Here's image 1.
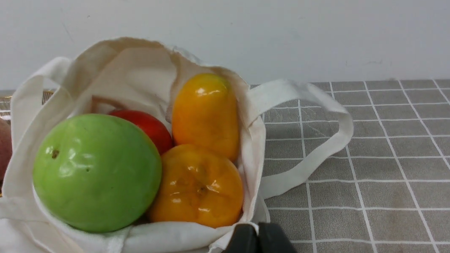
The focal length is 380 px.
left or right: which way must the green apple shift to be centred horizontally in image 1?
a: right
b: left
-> a: right
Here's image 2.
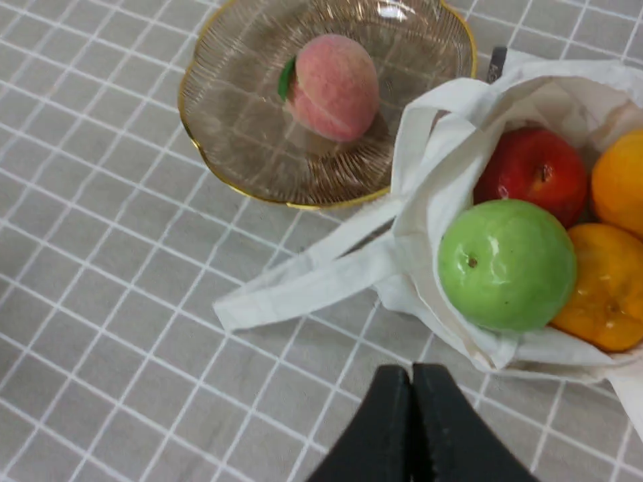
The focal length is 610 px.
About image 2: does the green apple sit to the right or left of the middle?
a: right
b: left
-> a: right
